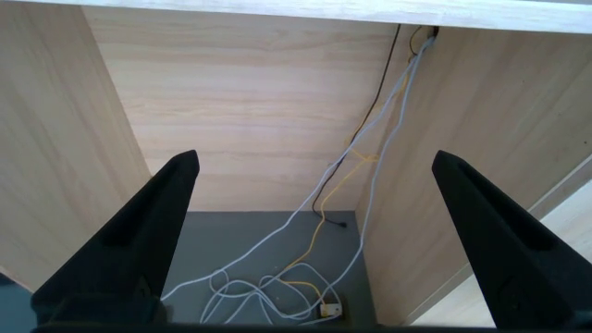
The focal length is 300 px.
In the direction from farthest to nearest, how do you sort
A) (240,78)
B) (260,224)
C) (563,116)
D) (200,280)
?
(260,224) > (200,280) > (240,78) > (563,116)

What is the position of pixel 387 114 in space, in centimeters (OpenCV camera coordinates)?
(25.0, -16.2, 82.6)

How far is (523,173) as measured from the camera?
0.439 metres

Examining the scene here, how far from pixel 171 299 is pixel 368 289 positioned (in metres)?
0.625

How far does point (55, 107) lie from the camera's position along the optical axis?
1.787 ft

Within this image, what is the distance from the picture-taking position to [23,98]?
0.479 meters

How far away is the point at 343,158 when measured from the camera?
95.7cm

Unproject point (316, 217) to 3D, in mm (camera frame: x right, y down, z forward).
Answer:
(83, 162, 1137)

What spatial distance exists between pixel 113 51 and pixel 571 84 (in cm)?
80.8

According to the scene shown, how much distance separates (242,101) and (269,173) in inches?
11.15

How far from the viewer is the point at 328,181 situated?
104.4cm

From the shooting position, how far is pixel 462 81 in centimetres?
56.2

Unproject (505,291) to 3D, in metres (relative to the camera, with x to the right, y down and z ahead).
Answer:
(0.059, 0.033, 0.086)

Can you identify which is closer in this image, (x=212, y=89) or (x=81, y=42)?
(x=81, y=42)

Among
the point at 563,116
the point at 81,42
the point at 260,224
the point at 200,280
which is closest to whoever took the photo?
the point at 563,116

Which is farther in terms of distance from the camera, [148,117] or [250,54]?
[148,117]

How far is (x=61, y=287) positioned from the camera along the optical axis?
7.0 centimetres

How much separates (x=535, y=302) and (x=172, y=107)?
32.69 inches

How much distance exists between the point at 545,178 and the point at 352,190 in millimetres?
691

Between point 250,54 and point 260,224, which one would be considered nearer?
point 250,54

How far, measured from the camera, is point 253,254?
104.3 centimetres

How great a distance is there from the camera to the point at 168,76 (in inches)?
28.56

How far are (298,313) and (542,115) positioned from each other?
0.810 meters
